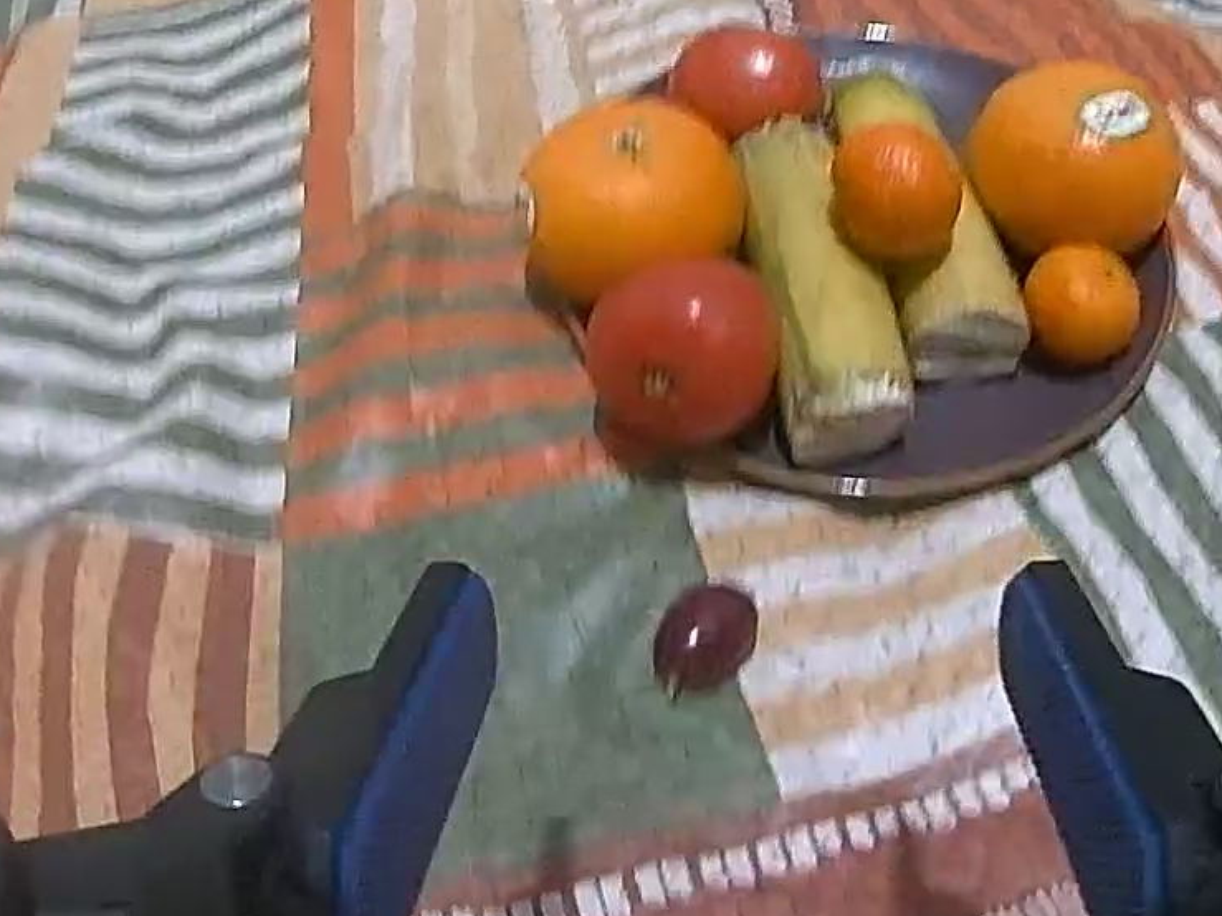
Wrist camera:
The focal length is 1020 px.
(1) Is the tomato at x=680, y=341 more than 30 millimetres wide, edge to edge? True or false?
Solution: True.
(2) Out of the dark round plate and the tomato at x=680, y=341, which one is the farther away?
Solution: The dark round plate.
